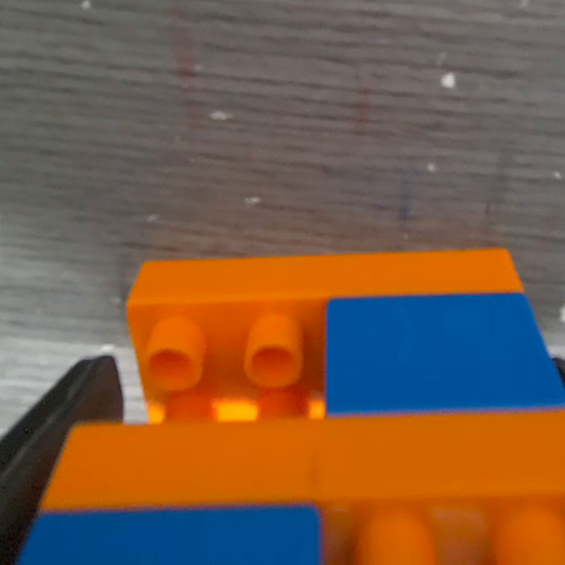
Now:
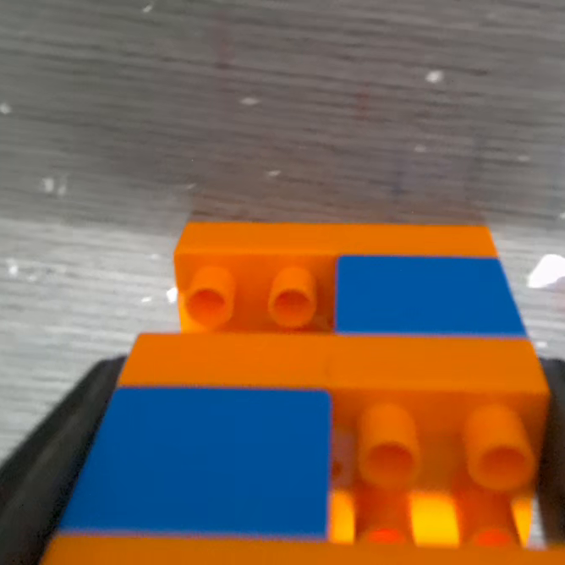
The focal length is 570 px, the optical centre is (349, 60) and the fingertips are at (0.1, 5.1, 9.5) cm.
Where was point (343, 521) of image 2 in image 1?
out of view
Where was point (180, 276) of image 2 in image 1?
[136, 332]
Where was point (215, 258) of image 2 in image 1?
[178, 308]
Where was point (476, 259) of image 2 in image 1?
[497, 295]
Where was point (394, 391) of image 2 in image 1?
[402, 499]
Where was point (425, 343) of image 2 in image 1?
[439, 424]
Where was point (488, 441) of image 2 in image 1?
[529, 561]
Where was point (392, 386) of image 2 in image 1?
[399, 494]
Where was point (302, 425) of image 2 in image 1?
[283, 555]
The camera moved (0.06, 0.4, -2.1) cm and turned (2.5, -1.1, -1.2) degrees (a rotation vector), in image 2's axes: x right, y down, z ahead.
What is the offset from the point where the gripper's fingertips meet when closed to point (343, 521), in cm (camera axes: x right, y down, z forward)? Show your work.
In image 1: out of view, so can't triangulate
Depth ~ 8.2 cm
Right of the camera ~ -0.1 cm
Down from the camera ~ 6.2 cm
Offset = (right, down, depth) - fingertips = (-0.1, 6.2, 8.2) - (0.1, 5.1, 9.5) = (-0.2, 1.1, -1.3) cm
Would closing now pinch that exact spot? yes
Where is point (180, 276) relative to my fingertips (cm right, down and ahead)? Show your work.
In image 1: (136, 332)
Lens distortion: small
Without the rotation = (136, 332) rotated by (-2.5, 1.1, 1.2) degrees = (138, 357)
Disparity in y = 357 - 276 = 81 px
Pixels from centre = 357 - 60 = 297 px
Depth = (focal length * move down - pixels from centre * move ahead) / disparity = (570 * 0.4 - 297 * (-2.1)) / 81 = (228 - (-623.7)) / 81 = 851.7 / 81 = 10.5 cm
Right of the camera ~ -3.1 cm
Down from the camera ~ 3.7 cm
Offset = (right, down, depth) - fingertips = (-3.1, 3.7, 10.5) - (0.1, 5.1, 9.5) = (-3.2, -1.4, 1.0) cm
Would closing now pinch that exact spot? maybe
